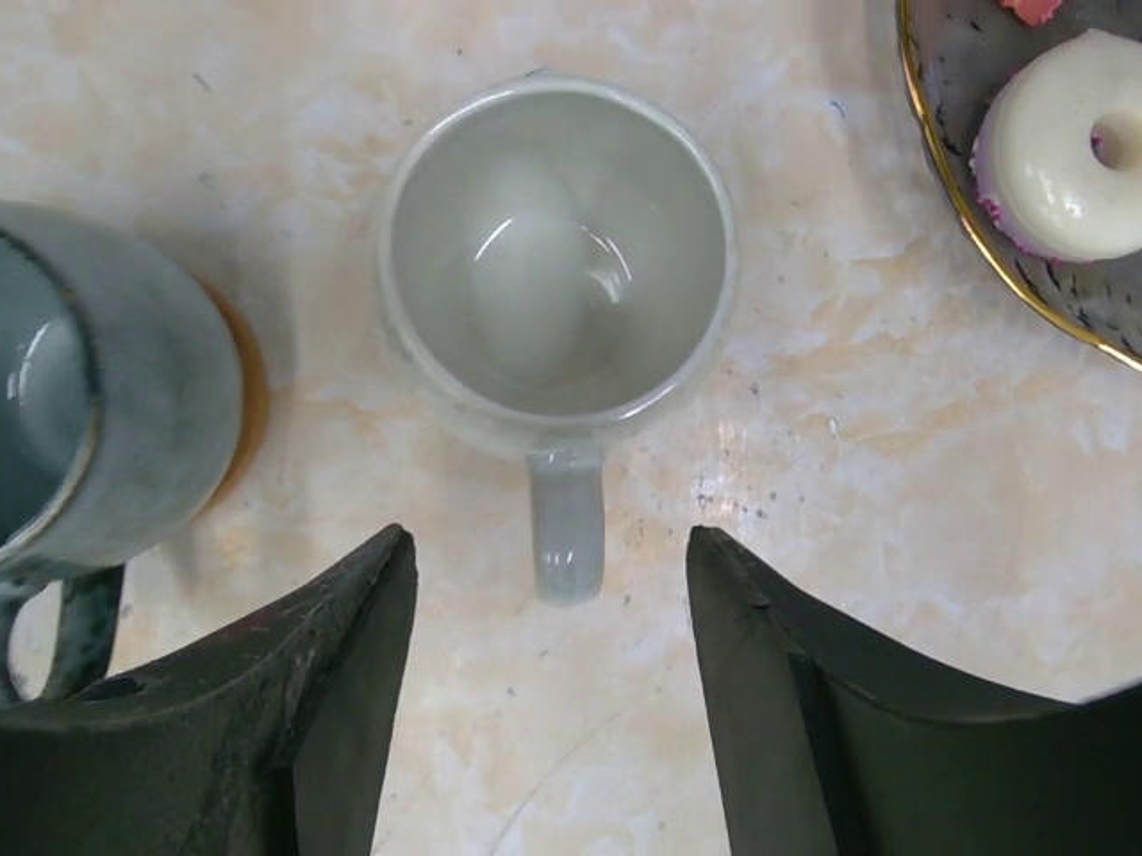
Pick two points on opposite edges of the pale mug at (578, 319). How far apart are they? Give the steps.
Actual size ≈ 7.6 cm
Endpoints: (436, 403), (733, 228)
Size in pixels = √((733 − 436)² + (403 − 228)²) = 345 px
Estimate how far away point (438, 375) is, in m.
0.17
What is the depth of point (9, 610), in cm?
17.6
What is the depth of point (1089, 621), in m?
0.28
